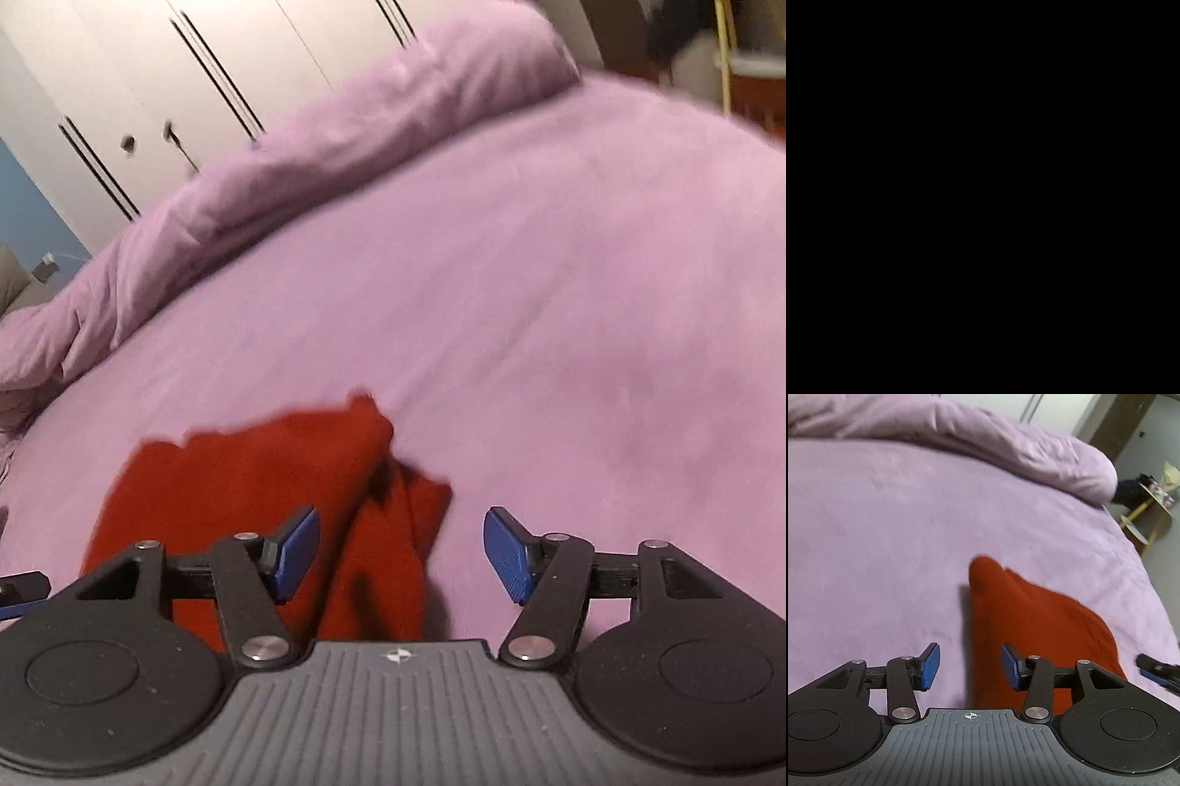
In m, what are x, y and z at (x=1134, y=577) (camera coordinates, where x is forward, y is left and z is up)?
(0.566, -0.451, 0.036)

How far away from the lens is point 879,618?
0.234 m

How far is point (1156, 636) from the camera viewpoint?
1.421 ft

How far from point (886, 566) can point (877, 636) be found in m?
0.102

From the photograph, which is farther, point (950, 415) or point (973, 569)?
point (950, 415)

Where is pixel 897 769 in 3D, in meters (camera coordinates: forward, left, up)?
(0.037, 0.019, -0.042)

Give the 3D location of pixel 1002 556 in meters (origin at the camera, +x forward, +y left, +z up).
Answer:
(0.377, -0.030, 0.056)

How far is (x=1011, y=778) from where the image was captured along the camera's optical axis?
0.123 ft

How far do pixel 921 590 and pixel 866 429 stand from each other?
58.8 cm

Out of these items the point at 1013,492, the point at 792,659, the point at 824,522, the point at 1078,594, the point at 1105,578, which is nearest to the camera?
the point at 792,659

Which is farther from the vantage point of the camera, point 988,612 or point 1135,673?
point 1135,673

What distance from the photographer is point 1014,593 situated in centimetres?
25.1

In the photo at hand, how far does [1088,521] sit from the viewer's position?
2.136 ft

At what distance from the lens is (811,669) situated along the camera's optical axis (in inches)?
6.60

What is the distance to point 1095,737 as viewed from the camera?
0.155 feet

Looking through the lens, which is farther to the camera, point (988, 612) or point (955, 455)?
point (955, 455)

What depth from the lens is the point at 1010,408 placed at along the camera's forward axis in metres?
1.475

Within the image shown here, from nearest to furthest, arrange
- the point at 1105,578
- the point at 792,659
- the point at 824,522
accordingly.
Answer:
the point at 792,659
the point at 824,522
the point at 1105,578

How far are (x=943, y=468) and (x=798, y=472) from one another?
36.5cm

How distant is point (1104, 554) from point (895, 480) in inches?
21.81

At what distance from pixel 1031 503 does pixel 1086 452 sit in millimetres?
470

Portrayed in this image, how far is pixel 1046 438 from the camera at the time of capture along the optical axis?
0.675 metres

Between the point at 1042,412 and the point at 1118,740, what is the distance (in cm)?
220.0
